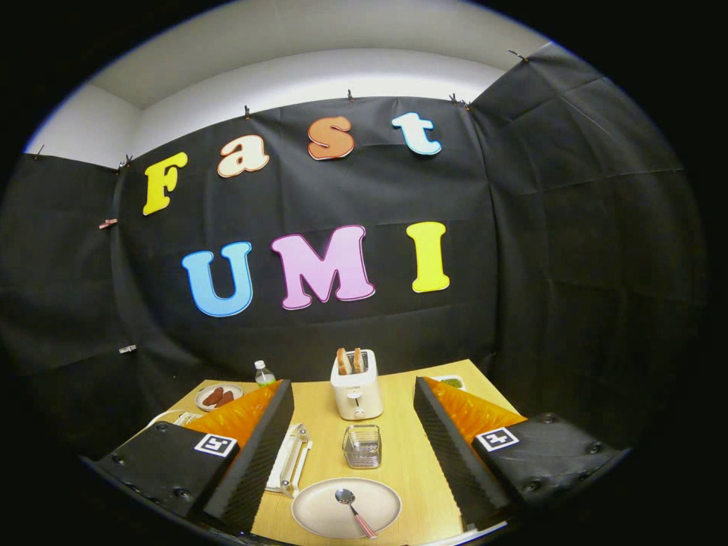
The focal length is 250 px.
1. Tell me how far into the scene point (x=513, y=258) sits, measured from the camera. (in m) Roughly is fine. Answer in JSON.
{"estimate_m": 0.91}
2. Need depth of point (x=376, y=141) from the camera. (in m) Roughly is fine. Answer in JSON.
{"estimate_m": 0.91}
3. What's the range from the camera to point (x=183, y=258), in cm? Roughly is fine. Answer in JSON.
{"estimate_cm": 82}
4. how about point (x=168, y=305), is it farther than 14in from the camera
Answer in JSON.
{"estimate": true}
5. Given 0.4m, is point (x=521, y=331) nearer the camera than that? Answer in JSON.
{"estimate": false}
